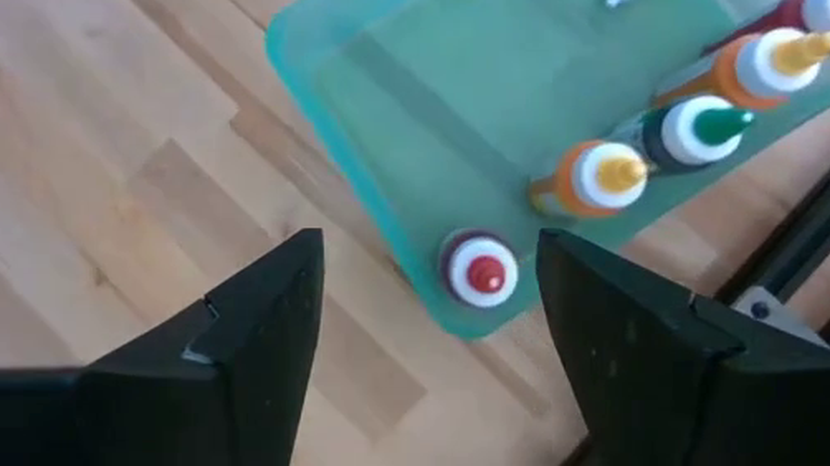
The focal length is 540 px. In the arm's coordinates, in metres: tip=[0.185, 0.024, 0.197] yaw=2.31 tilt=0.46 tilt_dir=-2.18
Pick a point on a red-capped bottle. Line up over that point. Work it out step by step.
Red-capped bottle: at (485, 268)
Where the gripper would land: (448, 227)
Gap right in the picture ~ 0.016 m
Gap up in the picture ~ -0.013 m
Picture right, in the arm's axes = (cos(yaw), sin(yaw)) = (cos(2.31), sin(2.31)) = (-0.674, 0.739)
Picture up, in the arm's axes = (-sin(yaw), cos(yaw)) = (-0.739, -0.674)
Move = gap right * picture right + gap up * picture up = 0.016 * (-0.674, 0.739) + (-0.013) * (-0.739, -0.674) = (-0.001, 0.021) m
Target = tip + move = (0.185, 0.024) + (-0.001, 0.021) = (0.184, 0.045) m
Length of the move = sqrt((-0.001)**2 + 0.021**2) = 0.021 m
Lined up to begin with (within 0.02 m)? 0.021 >= 0.02, so no
